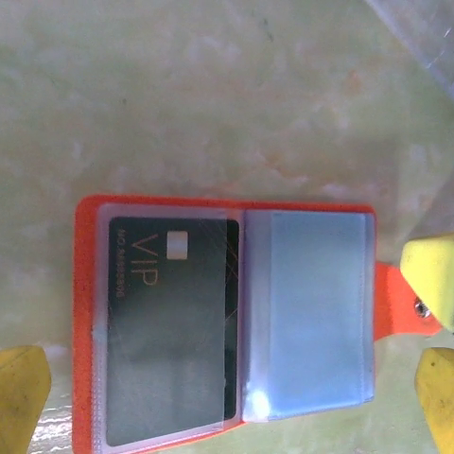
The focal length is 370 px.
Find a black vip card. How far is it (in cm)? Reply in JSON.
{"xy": [173, 267], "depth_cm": 14.8}
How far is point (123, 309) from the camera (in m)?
0.141
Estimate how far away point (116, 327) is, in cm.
14.0
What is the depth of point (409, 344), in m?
0.207
